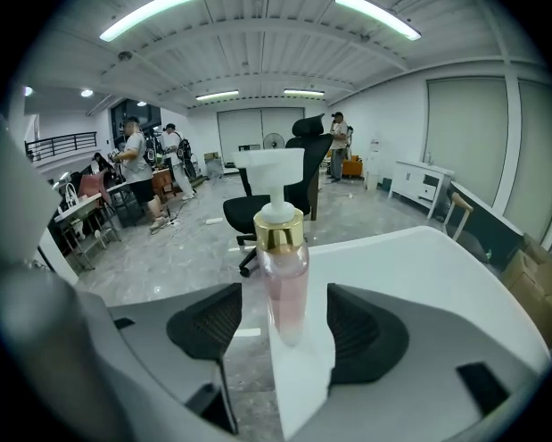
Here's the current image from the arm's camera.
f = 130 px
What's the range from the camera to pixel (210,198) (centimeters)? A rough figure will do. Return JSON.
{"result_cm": 267}

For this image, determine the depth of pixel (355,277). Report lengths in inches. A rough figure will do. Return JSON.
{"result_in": 11}

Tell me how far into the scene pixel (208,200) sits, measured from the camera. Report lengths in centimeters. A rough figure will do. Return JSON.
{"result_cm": 259}

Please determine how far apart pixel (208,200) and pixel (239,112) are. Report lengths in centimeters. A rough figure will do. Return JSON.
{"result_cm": 395}

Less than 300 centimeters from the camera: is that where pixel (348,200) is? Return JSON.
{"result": true}

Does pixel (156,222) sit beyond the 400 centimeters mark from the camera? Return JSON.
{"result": false}

